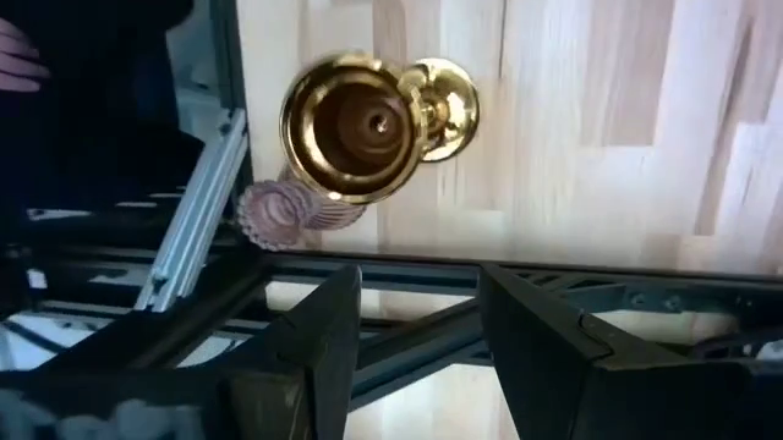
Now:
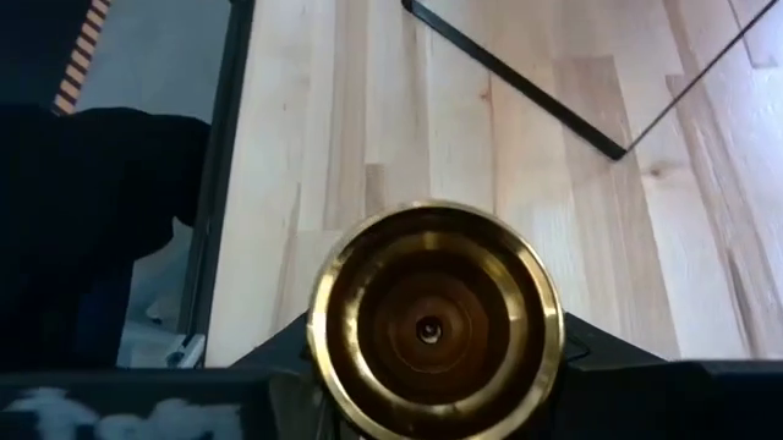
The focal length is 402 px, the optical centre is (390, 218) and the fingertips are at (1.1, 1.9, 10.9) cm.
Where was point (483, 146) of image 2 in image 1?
out of view
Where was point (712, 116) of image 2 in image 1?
out of view
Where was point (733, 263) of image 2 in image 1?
[749, 29]
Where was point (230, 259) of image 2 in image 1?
[250, 29]
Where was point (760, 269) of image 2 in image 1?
[775, 34]
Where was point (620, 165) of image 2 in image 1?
out of view
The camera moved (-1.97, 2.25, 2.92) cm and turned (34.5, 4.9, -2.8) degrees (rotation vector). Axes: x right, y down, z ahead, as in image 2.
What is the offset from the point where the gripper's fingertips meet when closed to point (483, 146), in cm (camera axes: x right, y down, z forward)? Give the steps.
Same point in image 1: out of view, so can't triangulate
Depth by eye ≈ 27.2 cm
Right of the camera = (x − centre x) × depth / focal length = (483 − 390) × 27.2 / 402 = 6.3 cm
Down from the camera = (y − centre y) × depth / focal length = (146 − 218) × 27.2 / 402 = -4.9 cm
Offset = (right, down, depth) − fingertips = (6.3, -4.9, 27.2) − (1.1, 1.9, 10.9) = (5.2, -6.8, 16.3) cm
Between the fingers? no
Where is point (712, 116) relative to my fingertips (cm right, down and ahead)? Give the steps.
Same point in image 1: out of view, so can't triangulate
Depth by eye ≈ 26.1 cm
Right of the camera ≈ 21.3 cm
Down from the camera ≈ -6.7 cm
Offset = (right, down, depth) − fingertips = (21.3, -6.7, 26.1) − (1.1, 1.9, 10.9) = (20.2, -8.6, 15.2) cm
Between the fingers? no
